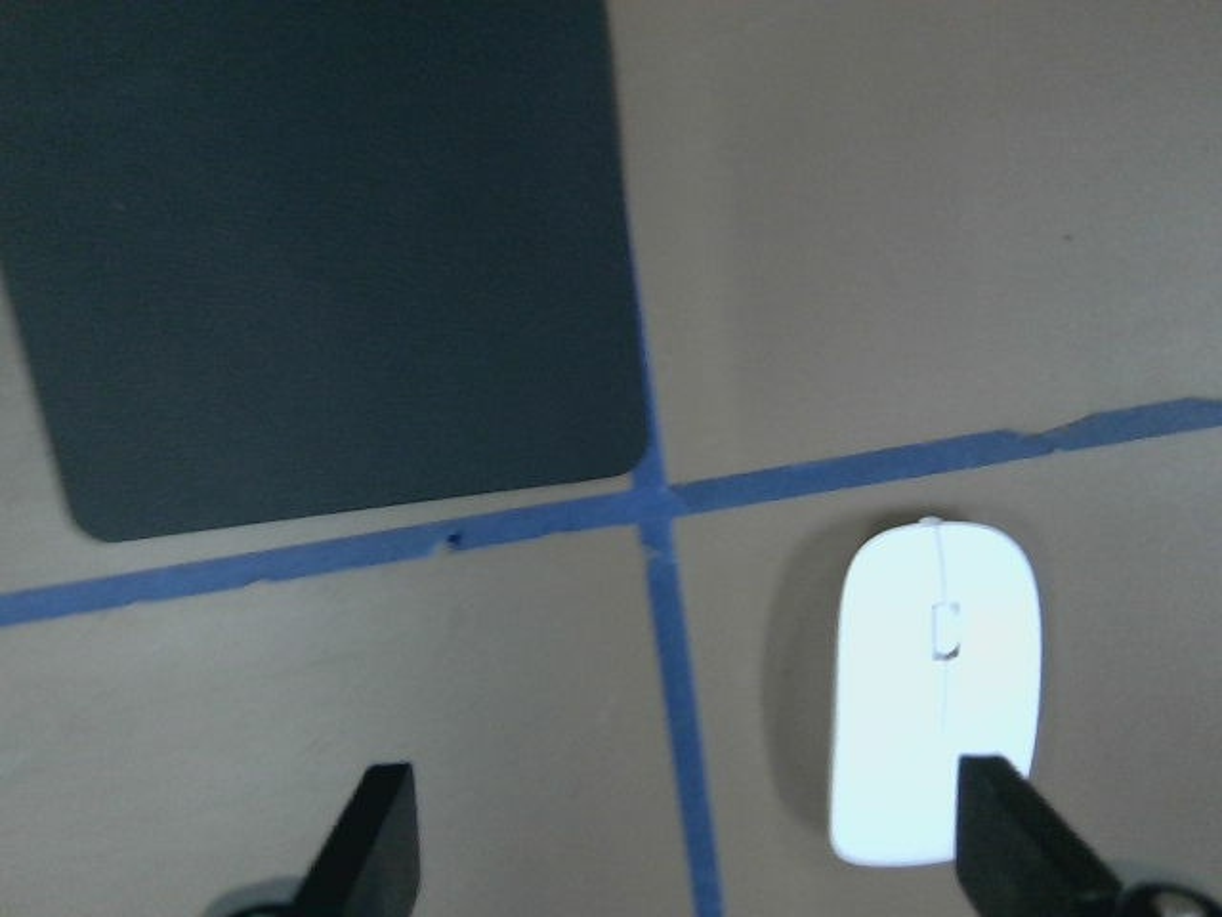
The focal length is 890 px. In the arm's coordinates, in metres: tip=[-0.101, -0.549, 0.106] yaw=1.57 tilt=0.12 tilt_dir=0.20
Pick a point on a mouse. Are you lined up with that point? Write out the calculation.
Mouse: at (940, 639)
Where the gripper would land: (646, 575)
Error right in the image ≈ 0.080 m
Error up in the image ≈ -0.014 m
Image right, in the arm's axes = (cos(yaw), sin(yaw)) = (cos(1.57), sin(1.57)) = (0.001, 1.000)
Image up, in the arm's axes = (-sin(yaw), cos(yaw)) = (-1.000, 0.001)
Move = error right × image right + error up × image up = 0.080 × (0.001, 1.000) + (-0.014) × (-1.000, 0.001) = (0.014, 0.080) m
Target = tip + move = (-0.101, -0.549) + (0.014, 0.080) = (-0.087, -0.469) m
Length of the move = √(0.014² + 0.080²) = 0.081 m
Lined up (within 0.02 m)? 0.081 ≥ 0.02, so no
